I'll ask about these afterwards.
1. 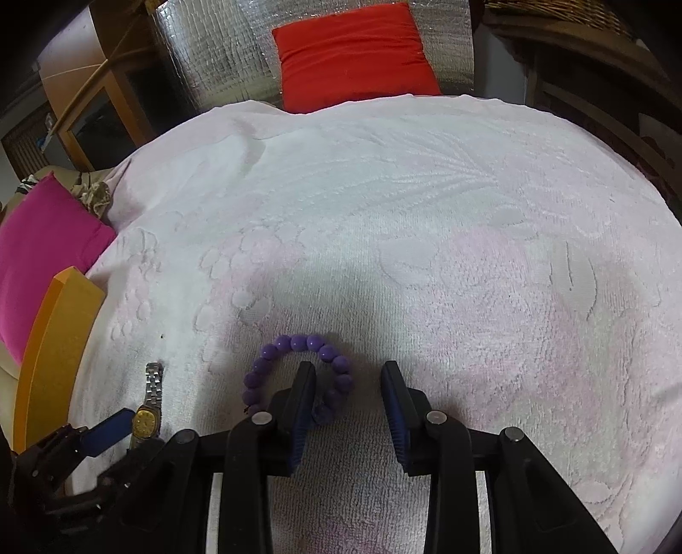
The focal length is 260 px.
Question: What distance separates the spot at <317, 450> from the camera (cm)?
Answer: ~10.7 cm

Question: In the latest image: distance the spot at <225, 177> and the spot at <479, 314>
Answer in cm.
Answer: ~33.4 cm

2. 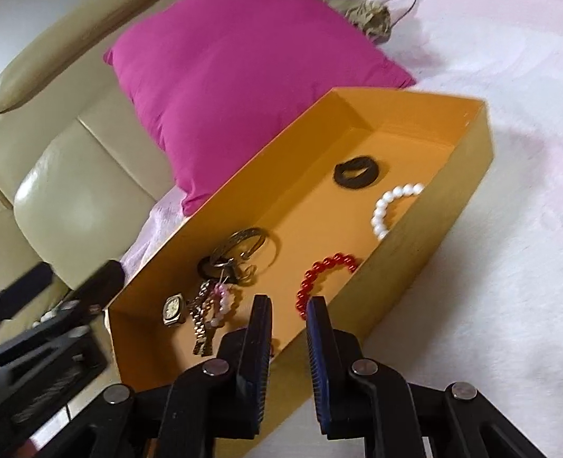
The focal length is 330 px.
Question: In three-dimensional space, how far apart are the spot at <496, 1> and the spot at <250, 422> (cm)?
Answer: ~62.8 cm

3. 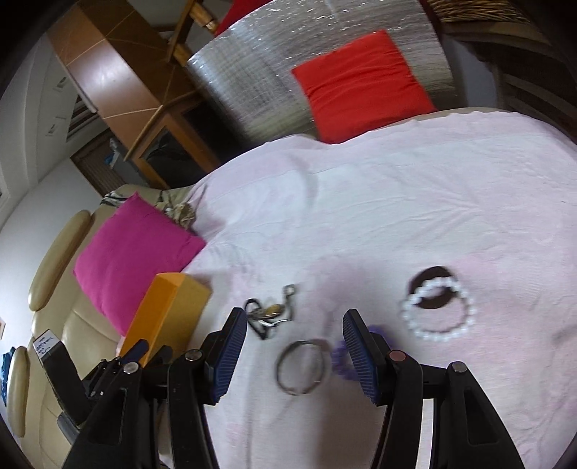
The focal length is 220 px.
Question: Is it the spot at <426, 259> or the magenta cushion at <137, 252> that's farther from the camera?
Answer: the magenta cushion at <137, 252>

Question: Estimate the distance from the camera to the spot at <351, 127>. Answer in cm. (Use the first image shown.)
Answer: ~29.7 cm

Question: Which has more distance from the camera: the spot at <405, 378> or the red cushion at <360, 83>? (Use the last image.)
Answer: the red cushion at <360, 83>

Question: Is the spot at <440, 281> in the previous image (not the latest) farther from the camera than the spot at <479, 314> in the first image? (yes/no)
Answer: yes

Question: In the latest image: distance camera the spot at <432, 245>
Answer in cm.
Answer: ~20.4 cm

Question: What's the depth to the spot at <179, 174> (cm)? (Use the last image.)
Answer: ~93.1 cm

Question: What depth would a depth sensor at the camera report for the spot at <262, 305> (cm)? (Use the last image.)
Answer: ~30.3 cm

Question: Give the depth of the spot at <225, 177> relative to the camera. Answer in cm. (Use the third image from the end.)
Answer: ~29.5 cm

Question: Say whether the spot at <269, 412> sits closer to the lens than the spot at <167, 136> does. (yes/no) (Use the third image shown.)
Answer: yes

